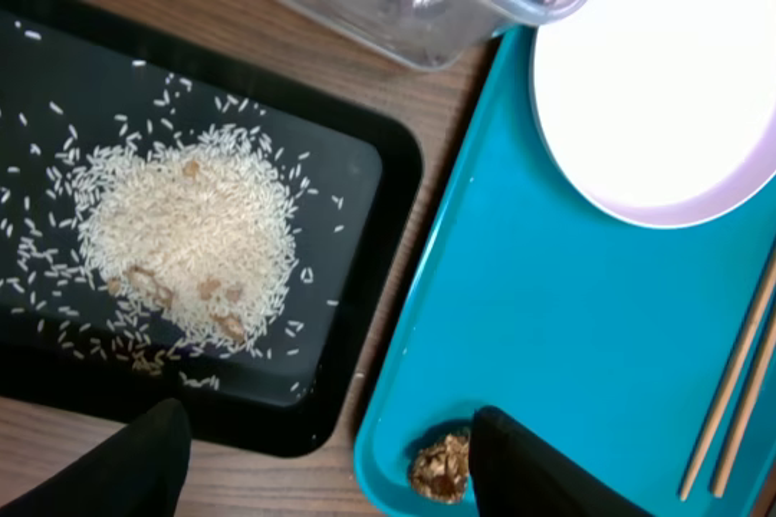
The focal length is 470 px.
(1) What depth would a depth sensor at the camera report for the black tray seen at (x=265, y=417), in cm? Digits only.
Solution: 27.5
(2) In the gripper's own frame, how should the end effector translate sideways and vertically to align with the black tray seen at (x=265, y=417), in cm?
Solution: 3.9 to the left; 13.2 down
